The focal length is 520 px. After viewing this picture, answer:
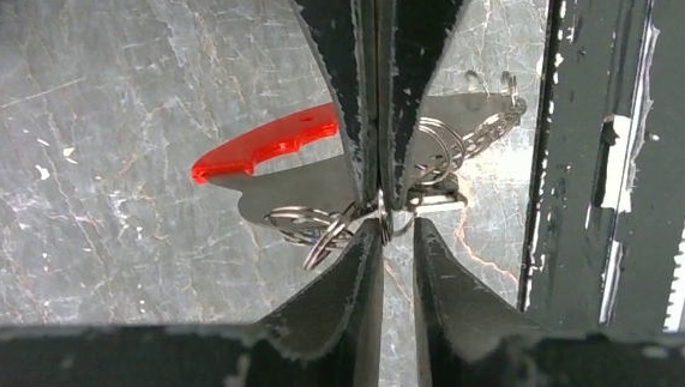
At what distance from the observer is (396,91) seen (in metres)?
0.099

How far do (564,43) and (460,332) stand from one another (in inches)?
12.53

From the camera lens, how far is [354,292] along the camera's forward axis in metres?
0.092

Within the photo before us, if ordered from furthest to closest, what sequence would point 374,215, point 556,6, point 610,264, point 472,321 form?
1. point 610,264
2. point 556,6
3. point 374,215
4. point 472,321

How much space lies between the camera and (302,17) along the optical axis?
3.47 inches

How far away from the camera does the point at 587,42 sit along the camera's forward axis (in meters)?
0.332

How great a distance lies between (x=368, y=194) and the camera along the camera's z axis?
12.5 centimetres

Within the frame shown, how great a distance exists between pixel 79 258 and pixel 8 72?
0.140 metres

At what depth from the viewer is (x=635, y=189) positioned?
36.0 centimetres

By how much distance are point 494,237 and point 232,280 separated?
20.2 centimetres

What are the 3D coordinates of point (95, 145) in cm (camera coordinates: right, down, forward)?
(-17.1, -3.5, 38.4)

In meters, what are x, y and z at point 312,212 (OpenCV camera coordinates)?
(-0.008, 0.005, 0.149)

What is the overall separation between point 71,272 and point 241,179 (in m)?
0.306

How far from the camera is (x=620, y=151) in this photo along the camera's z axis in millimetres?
353

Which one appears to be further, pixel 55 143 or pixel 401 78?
pixel 55 143

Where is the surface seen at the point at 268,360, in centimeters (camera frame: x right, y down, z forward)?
(-0.5, 1.2, 4.0)

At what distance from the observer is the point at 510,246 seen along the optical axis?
38.6 centimetres

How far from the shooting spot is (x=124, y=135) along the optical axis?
38.0 centimetres

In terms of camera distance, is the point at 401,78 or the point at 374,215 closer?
the point at 401,78

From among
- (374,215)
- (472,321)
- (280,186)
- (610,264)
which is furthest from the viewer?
(610,264)

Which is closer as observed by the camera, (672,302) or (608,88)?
(608,88)

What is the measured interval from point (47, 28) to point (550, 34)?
339 millimetres
